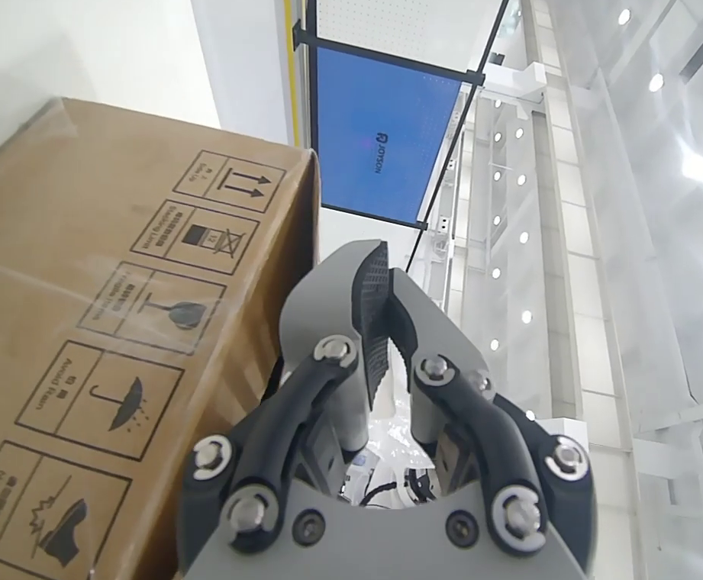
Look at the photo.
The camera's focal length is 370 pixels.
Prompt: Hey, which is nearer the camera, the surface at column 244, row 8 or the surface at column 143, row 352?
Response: The surface at column 143, row 352.

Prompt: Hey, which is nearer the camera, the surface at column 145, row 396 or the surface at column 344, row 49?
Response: The surface at column 145, row 396.

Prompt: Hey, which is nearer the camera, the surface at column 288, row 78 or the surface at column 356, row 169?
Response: The surface at column 288, row 78.

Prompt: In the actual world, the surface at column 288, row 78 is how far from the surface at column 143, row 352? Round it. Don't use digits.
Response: Eight feet.

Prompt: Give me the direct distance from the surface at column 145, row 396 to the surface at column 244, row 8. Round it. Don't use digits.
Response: Six feet.

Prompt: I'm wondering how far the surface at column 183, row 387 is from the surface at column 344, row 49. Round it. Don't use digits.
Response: Eight feet.

